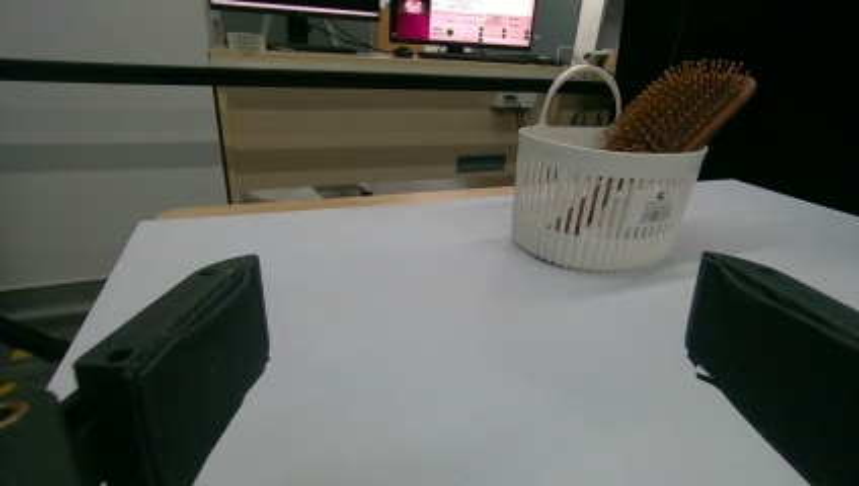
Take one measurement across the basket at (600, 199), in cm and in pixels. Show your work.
Real size ~ 14.2 cm
Edges: (519, 145), (685, 204)
Apparent size = sqrt((685 - 519)**2 + (204 - 145)**2) = 176 px
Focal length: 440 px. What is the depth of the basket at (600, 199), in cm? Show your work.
Distance = focal length * real size / apparent size = 440 * 14.2 / 176 = 35.5 cm
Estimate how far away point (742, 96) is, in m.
0.369
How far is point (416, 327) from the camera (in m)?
0.280
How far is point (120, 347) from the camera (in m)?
0.058
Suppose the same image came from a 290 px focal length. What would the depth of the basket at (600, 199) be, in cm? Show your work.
Distance = focal length * real size / apparent size = 290 * 14.2 / 176 = 23.4 cm
